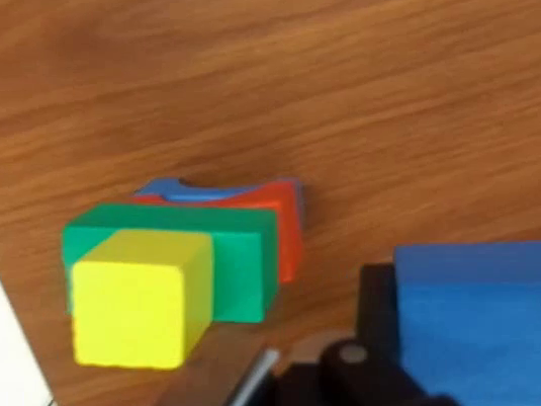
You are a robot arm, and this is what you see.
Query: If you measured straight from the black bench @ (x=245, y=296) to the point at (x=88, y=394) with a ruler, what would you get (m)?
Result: Not in frame.
Query: How far is the yellow cube @ (x=141, y=298) from me, looking through this camera (m)?
Result: 0.210 metres.
Query: Depth check: is the point at (x=430, y=354) in front of the point at (x=65, y=118) from the camera's point of view?
Result: Yep.
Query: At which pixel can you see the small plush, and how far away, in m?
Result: Can't see any small plush.
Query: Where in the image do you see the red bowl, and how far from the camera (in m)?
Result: Not in view.
